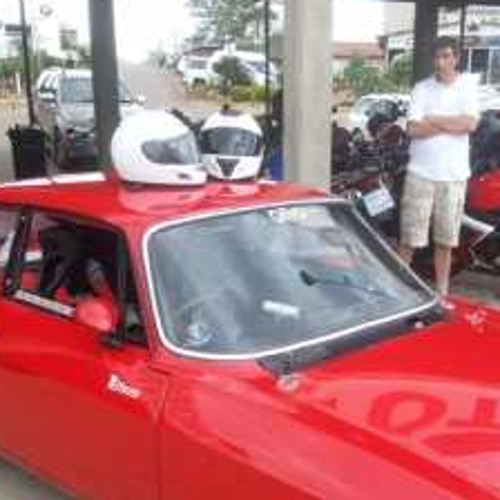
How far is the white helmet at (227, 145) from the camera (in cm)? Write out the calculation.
Edge pixels: (231, 109), (231, 181)
Real size ≈ 30.7 cm
Apparent size = 181 - 109 = 72 px
Focal length ≈ 870 px
Distance from the camera = focal length × real size / apparent size = 870 × 30.7 / 72 = 371.0 cm
